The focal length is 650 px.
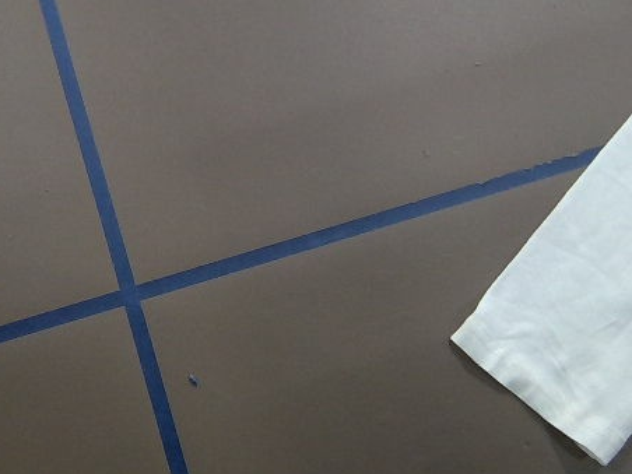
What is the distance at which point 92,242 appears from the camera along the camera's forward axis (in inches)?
15.49

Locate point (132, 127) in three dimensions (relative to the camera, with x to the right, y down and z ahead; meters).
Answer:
(-0.116, -0.069, 0.409)

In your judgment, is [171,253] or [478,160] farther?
[478,160]

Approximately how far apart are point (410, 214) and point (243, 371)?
143 millimetres

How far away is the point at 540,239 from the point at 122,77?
28.6cm

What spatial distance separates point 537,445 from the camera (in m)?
0.400

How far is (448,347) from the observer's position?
0.405 metres

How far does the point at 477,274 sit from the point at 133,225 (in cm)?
21.7

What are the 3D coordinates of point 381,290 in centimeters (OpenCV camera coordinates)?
(4.0, 3.3, 40.7)

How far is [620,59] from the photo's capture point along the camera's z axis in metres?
0.450

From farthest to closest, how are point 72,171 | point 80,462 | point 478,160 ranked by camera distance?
point 478,160 → point 72,171 → point 80,462

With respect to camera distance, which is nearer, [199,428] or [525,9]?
[199,428]

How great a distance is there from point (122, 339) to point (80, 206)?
0.087 m

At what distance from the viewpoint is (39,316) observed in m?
0.383

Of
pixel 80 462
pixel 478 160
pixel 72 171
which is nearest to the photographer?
pixel 80 462

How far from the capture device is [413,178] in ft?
1.383

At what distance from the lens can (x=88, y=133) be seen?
0.405 m

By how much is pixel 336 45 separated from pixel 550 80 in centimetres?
14.3

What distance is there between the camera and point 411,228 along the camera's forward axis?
41.6cm

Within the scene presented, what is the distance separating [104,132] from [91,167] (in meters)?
0.024

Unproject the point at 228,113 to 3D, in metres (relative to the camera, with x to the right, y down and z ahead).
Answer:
(-0.056, -0.079, 0.416)

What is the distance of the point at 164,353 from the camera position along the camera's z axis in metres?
0.386

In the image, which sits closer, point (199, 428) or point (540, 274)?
point (199, 428)
